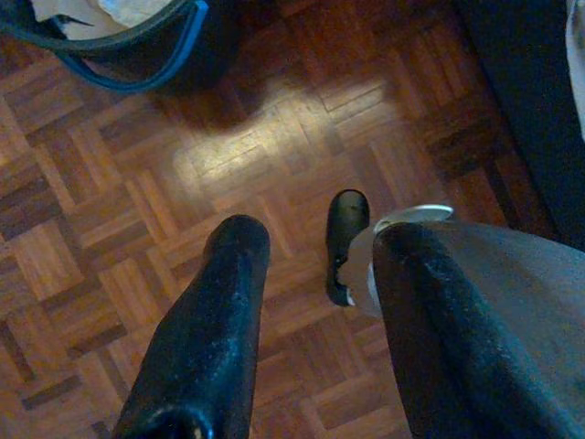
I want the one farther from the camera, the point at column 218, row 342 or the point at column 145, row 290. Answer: point at column 145, row 290
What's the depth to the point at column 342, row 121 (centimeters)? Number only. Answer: 63.2
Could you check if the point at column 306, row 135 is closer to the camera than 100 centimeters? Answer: yes
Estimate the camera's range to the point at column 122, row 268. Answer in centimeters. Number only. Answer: 67.2
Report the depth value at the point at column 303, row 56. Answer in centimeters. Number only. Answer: 62.5
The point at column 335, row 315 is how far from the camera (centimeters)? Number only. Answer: 66.1
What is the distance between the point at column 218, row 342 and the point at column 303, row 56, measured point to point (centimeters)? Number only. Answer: 64.0
